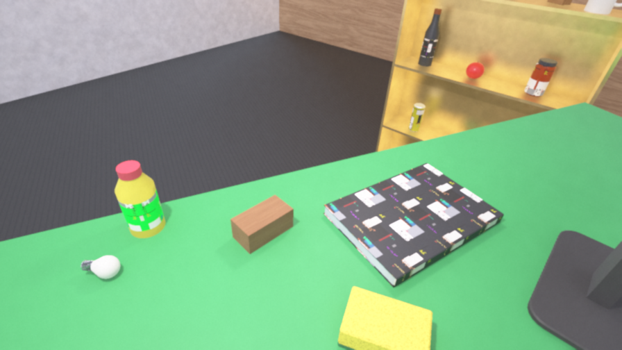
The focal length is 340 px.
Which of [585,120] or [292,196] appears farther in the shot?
[585,120]

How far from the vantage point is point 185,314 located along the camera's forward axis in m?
0.42

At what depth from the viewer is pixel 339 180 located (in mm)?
654

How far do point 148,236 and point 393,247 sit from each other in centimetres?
36.7

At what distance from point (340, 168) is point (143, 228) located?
368mm

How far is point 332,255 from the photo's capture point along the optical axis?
1.667 ft

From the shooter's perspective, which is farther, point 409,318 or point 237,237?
point 237,237

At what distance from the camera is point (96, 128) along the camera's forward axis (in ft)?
7.24

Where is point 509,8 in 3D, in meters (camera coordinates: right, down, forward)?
(0.771, -0.644, 1.325)

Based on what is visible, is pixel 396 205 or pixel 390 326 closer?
pixel 390 326

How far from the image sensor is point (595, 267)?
0.50 meters

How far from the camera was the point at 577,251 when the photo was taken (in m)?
0.52

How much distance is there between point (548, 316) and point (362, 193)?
0.30 metres

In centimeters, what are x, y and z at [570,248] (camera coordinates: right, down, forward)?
(40.0, 11.3, 52.8)

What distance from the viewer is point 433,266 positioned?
500mm

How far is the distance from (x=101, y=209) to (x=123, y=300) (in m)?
1.41

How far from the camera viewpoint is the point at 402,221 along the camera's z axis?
0.54 metres
